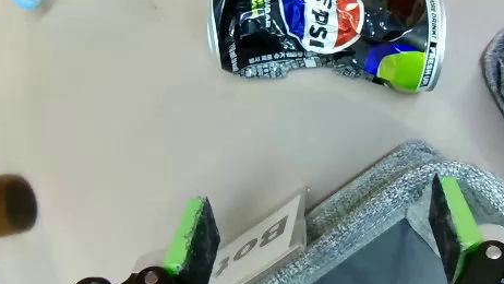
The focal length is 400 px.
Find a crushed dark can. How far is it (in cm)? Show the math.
Pixel: (274, 24)
Endpoints: (208, 20), (444, 42)
Span in the image = √((444 − 208)² + (42 − 20)²) = 237 px
Real span ≈ 12.4 cm
Depth = focal length × real span / span in the image = 400 × 12.4 / 237 = 20.9 cm
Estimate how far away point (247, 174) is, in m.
0.253
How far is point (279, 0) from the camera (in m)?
0.204
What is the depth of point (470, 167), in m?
0.143
